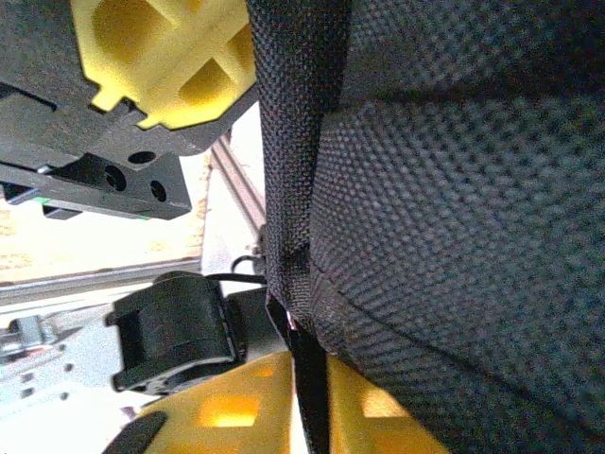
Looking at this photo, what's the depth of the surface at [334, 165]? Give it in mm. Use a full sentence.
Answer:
The distance between the lens and the surface at [334, 165] is 66 millimetres.
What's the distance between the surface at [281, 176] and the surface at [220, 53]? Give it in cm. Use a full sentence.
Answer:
In the real scene, the surface at [281, 176] and the surface at [220, 53] are separated by 2.5 centimetres, point to point.
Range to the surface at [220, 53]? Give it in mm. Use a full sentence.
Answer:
From the viewpoint of this photo, the surface at [220, 53] is 65 millimetres away.
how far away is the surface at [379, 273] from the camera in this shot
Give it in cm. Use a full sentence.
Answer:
From the viewpoint of this photo, the surface at [379, 273] is 6.1 centimetres away.
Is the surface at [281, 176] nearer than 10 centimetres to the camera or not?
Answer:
Yes.
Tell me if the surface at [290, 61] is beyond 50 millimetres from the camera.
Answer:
Yes.
